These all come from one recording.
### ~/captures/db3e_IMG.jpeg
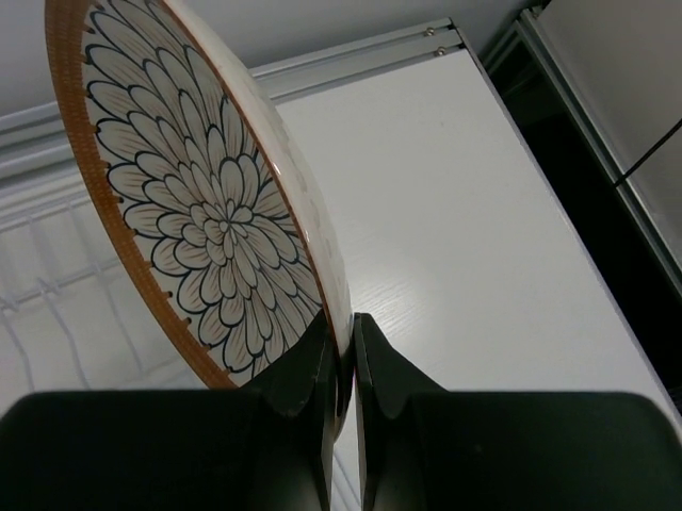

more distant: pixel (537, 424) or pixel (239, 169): pixel (239, 169)
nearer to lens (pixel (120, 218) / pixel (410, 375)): pixel (410, 375)
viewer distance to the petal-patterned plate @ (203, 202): 20.5 cm
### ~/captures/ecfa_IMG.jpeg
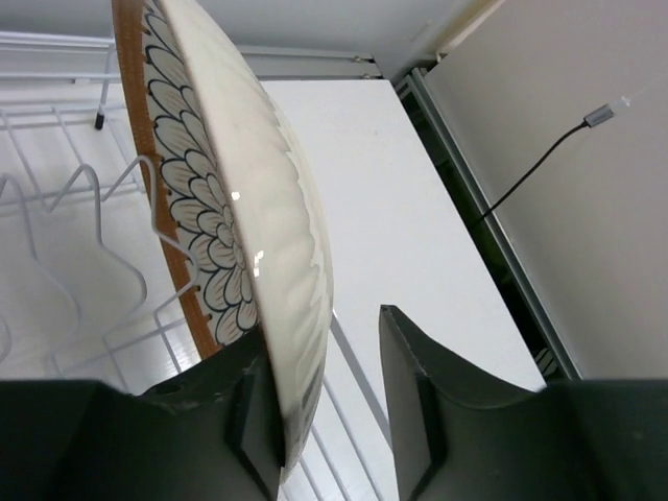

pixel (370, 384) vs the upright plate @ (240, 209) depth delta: 29.6 cm
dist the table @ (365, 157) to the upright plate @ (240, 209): 43.0 cm
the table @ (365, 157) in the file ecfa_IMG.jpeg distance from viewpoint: 49.9 cm
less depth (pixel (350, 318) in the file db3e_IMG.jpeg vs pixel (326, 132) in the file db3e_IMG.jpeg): pixel (350, 318) in the file db3e_IMG.jpeg
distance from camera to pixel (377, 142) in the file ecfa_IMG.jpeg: 52.3 cm
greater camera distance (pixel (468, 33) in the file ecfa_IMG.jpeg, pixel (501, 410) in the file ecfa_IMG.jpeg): pixel (468, 33) in the file ecfa_IMG.jpeg
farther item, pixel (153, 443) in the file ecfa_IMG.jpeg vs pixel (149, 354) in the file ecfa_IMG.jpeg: pixel (149, 354) in the file ecfa_IMG.jpeg
